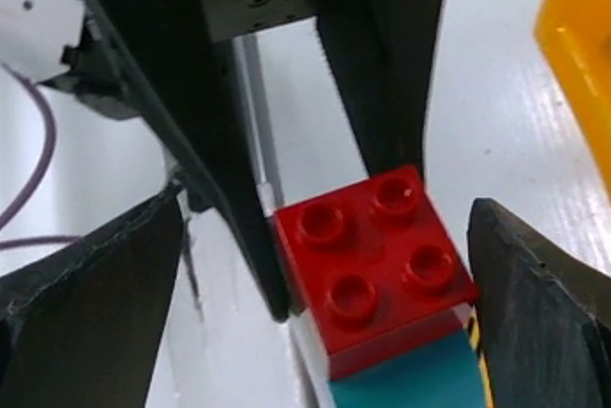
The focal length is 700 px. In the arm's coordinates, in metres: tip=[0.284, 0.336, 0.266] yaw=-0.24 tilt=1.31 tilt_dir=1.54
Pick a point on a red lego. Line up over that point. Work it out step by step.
Red lego: at (382, 281)
Going straight down, the gripper lands at: (323, 209)
Error right in the picture ≈ 0.016 m
Error up in the picture ≈ -0.017 m
Picture right, in the arm's axes = (cos(yaw), sin(yaw)) = (cos(-0.24), sin(-0.24)) = (0.971, -0.238)
Picture up, in the arm's axes = (-sin(yaw), cos(yaw)) = (0.238, 0.971)
Move = error right · picture right + error up · picture up = 0.016 · (0.971, -0.238) + (-0.017) · (0.238, 0.971) = (0.011, -0.020) m
Goal = tip + move = (0.284, 0.336) + (0.011, -0.020) = (0.295, 0.316) m
Length of the move = √(0.011² + (-0.020)²) = 0.023 m
Lined up before moving (within 0.02 m)? 0.023 ≥ 0.02, so no
